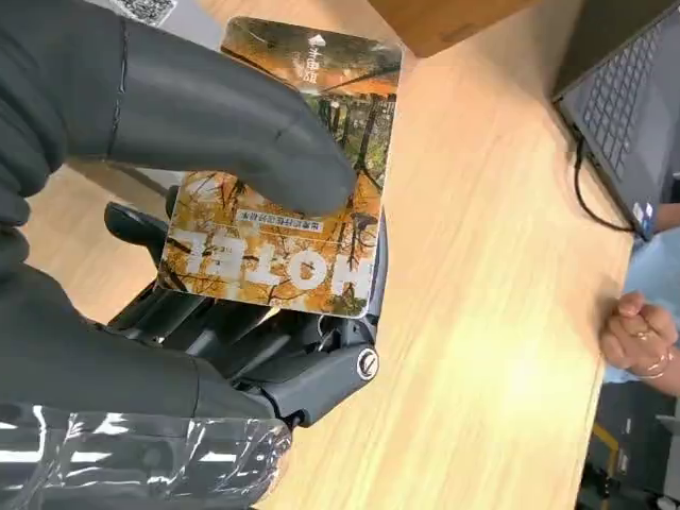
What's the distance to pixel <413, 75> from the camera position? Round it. About 13 in
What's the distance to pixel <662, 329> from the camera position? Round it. About 18 in
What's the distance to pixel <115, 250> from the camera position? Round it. About 8 in
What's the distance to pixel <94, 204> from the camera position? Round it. About 8 in
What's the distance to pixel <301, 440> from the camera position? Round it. About 10 in
